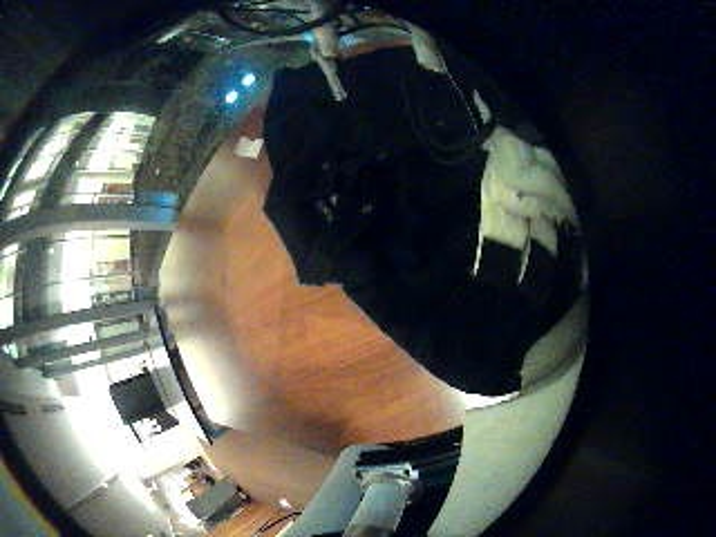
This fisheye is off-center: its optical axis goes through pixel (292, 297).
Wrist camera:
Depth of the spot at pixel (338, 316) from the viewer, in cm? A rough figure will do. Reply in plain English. The spot at pixel (338, 316) has a depth from the camera of 18 cm.
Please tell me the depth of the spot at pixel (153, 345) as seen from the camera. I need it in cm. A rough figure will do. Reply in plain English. From the viewpoint of this photo, the spot at pixel (153, 345) is 93 cm away.
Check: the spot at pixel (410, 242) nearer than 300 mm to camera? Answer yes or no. Yes
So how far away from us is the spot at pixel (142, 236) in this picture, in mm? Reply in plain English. The distance between the lens and the spot at pixel (142, 236) is 1211 mm.
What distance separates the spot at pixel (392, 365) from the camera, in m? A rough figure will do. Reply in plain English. In this image, the depth of the spot at pixel (392, 365) is roughly 0.15 m.
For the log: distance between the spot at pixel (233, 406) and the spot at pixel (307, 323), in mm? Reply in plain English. Measured point to point, the spot at pixel (233, 406) and the spot at pixel (307, 323) are 314 mm apart.
